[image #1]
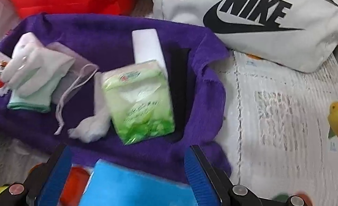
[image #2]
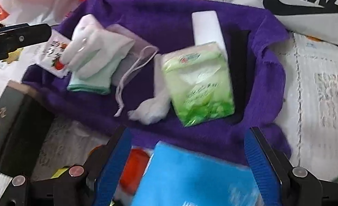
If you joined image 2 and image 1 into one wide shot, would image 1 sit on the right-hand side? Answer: yes
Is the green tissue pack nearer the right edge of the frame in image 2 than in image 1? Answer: yes
